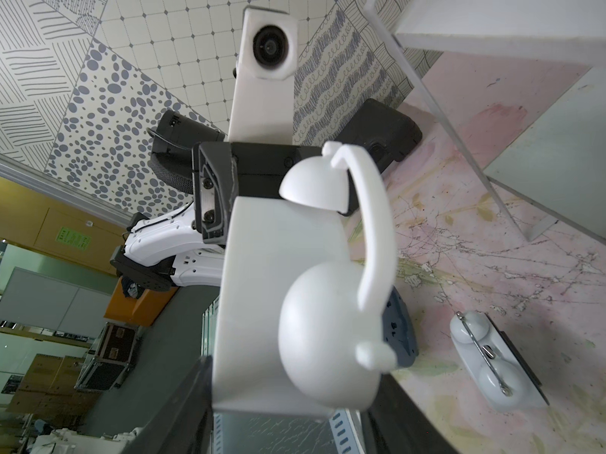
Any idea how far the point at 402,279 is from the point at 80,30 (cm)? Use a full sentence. The straight-line distance between the point at 402,279 and the point at 80,30 is 72.3 cm.
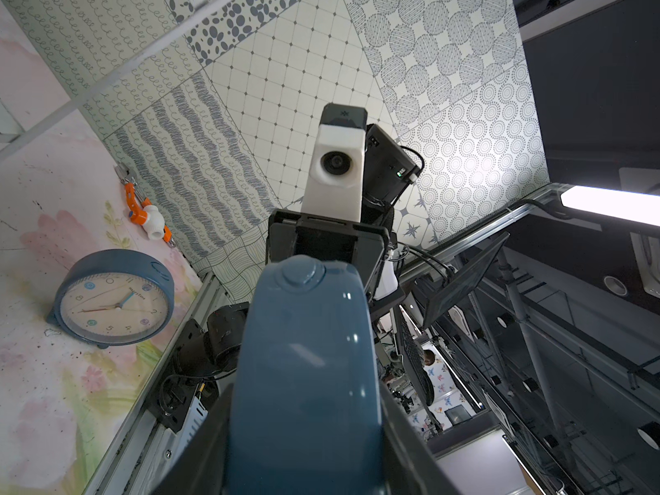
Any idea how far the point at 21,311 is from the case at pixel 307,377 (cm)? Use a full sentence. The straight-line distance between the point at 21,311 and the case at pixel 307,377 is 39.0 cm.
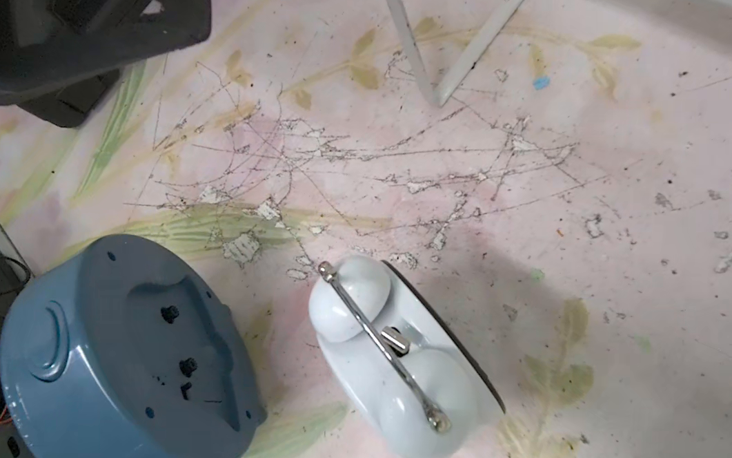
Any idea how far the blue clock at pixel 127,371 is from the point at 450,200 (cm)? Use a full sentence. The straight-line distance between the blue clock at pixel 127,371 and the point at 450,200 is 18.6 cm.
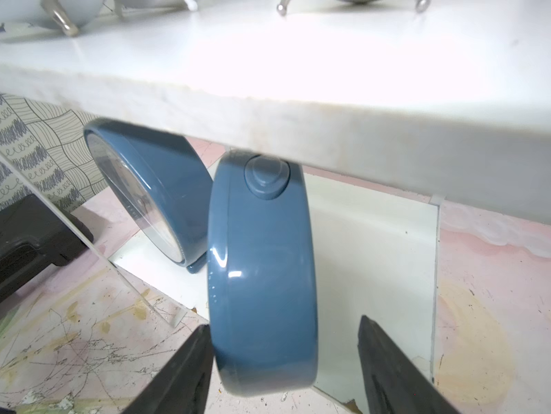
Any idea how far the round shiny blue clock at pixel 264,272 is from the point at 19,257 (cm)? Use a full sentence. The straight-line distance between the round shiny blue clock at pixel 264,272 and the point at 19,257 is 54.8 cm.
